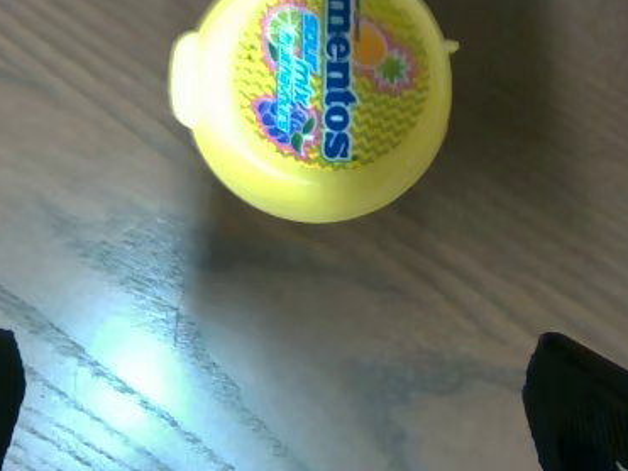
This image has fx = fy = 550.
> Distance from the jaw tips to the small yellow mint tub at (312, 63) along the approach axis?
3.3 cm
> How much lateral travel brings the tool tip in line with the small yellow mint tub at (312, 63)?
0.9 cm right
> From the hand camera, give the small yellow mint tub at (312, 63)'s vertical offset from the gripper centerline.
4.4 cm up
